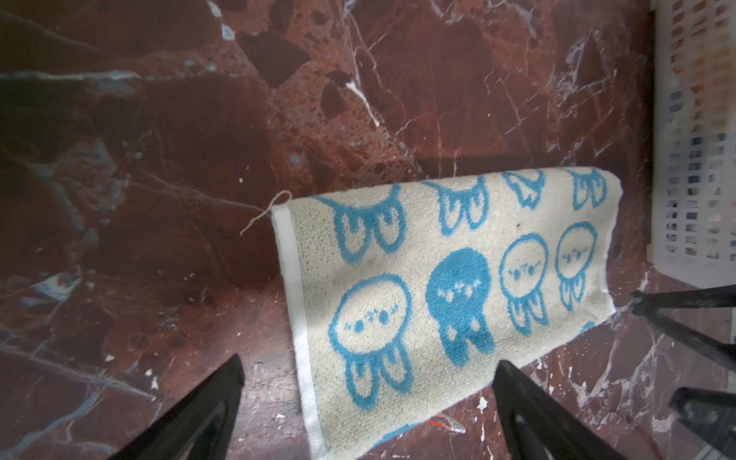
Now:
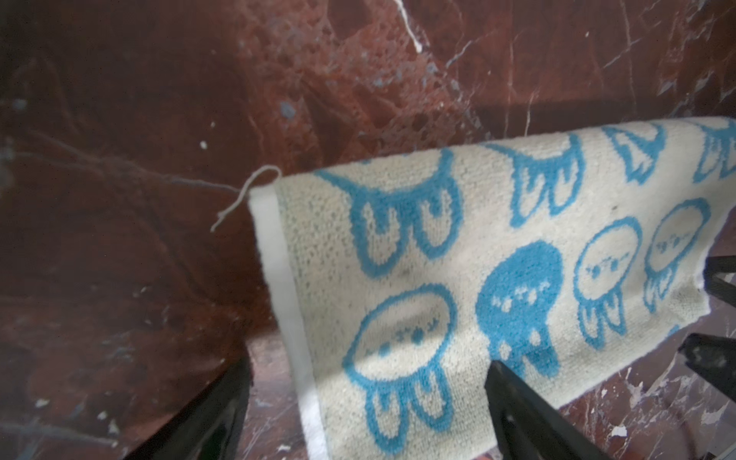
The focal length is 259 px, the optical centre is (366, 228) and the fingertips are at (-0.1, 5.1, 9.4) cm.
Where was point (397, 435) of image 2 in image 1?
[370, 394]
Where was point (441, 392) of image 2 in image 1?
[403, 363]
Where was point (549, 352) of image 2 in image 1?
[486, 336]
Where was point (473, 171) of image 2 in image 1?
[411, 197]
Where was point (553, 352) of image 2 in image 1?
[490, 336]
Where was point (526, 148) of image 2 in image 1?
[447, 184]
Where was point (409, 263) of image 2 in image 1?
[373, 255]
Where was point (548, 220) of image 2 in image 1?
[470, 233]
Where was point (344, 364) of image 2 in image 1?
[329, 333]
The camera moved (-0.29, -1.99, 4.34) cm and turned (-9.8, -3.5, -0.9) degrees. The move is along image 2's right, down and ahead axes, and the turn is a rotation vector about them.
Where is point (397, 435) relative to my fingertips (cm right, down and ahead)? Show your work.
Same point in image 1: (370, 394)
Lens distortion: small
Without the rotation = (370, 394) rotated by (9.8, 3.5, 0.9) degrees = (383, 338)
Shift in y = 338 - 435 = -97 px
Pixels from centre = 338 - 228 = 110 px
Depth = (focal length · move down - pixels from centre · move ahead) / shift = (259 · (-1.99) - 110 · 4.34) / (-97) = (-515.41 - 477.4) / (-97) = -992.81 / (-97) = 10.2 cm
Right of the camera ≈ 1.2 cm
Down from the camera ≈ 7.6 cm
From the fingertips = (right, down, depth) - fingertips = (1.2, 7.6, 10.2) - (-0.1, 5.1, 9.4) = (1.3, 2.5, 0.8) cm
Between the fingers? no
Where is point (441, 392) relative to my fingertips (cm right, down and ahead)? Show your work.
Same point in image 1: (403, 363)
Lens distortion: small
Without the rotation = (403, 363) rotated by (9.8, 3.5, 0.9) degrees = (414, 312)
Shift in y = 312 - 392 = -80 px
Pixels from centre = 312 - 228 = 84 px
Depth = (focal length · move down - pixels from centre · move ahead) / shift = (259 · (-1.99) - 84 · 4.34) / (-80) = (-515.41 - 364.56) / (-80) = -879.97 / (-80) = 11.0 cm
Right of the camera ≈ 3.2 cm
Down from the camera ≈ 6.5 cm
From the fingertips = (right, down, depth) - fingertips = (3.2, 6.5, 11.0) - (-0.1, 5.1, 9.4) = (3.3, 1.4, 1.6) cm
Between the fingers? no
